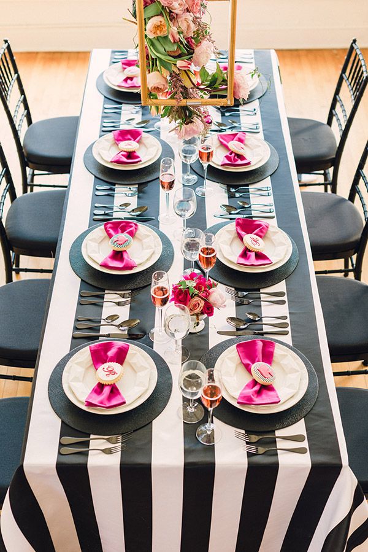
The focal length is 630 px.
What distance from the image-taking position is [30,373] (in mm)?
3062

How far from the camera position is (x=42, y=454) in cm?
174

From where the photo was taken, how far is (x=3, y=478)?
2029 mm

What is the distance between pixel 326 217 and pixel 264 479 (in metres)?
1.63

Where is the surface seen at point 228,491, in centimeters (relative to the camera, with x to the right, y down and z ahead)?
(13, 61, 178)

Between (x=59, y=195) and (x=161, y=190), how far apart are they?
2.45ft

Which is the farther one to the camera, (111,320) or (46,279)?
(46,279)

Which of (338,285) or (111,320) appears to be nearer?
(111,320)

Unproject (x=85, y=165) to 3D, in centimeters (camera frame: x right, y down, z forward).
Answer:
(-43, -48, 277)

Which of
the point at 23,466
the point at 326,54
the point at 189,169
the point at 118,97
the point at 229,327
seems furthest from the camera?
the point at 326,54

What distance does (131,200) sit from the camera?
261 centimetres

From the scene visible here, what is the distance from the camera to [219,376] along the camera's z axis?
1688 mm

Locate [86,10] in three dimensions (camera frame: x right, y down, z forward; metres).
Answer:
(-0.81, -2.22, 5.28)

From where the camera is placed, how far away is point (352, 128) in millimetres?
4699

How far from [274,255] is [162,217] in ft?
1.61

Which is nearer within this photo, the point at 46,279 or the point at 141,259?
the point at 141,259

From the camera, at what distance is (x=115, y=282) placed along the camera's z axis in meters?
2.24

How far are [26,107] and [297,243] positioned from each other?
2006 mm

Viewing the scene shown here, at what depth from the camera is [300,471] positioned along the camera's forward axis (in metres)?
1.73

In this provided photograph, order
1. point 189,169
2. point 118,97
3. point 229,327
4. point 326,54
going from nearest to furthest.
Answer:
point 229,327, point 189,169, point 118,97, point 326,54

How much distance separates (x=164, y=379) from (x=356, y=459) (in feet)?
2.33

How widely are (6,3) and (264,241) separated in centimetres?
395

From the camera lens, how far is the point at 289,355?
6.44ft
